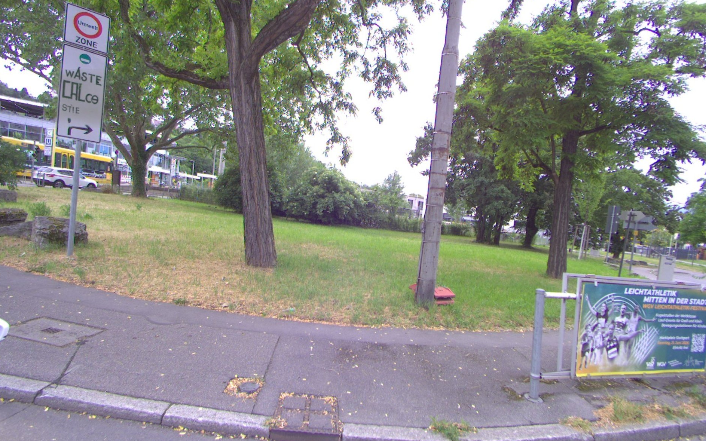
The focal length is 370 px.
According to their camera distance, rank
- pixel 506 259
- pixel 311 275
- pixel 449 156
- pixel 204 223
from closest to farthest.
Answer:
pixel 449 156, pixel 311 275, pixel 204 223, pixel 506 259

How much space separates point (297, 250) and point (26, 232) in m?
5.67

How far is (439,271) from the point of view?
588 cm

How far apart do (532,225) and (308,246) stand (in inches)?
1061

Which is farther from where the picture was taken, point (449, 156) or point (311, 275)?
point (311, 275)

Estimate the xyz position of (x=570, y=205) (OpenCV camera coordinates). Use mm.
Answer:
(6454, -425, 10904)

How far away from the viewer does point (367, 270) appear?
27.6 ft

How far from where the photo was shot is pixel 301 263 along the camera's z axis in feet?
25.8

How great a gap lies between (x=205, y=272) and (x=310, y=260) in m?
2.85

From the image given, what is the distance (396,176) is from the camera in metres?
72.3

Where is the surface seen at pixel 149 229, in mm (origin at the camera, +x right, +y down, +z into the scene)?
(-5847, 249, 10632)

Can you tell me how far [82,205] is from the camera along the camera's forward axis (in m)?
15.0

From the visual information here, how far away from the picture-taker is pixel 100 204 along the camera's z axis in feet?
54.8

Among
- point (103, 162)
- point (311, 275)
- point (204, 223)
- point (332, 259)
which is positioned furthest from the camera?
point (103, 162)

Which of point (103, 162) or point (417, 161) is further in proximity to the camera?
point (103, 162)

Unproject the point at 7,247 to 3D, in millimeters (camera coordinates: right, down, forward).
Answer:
(-6191, 464, 6651)

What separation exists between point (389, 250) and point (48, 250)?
363 inches

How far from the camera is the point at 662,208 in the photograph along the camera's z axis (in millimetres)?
36173

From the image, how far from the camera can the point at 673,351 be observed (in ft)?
12.5

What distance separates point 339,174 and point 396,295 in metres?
19.6

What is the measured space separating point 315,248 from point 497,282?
529cm

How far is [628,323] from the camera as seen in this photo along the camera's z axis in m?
3.60
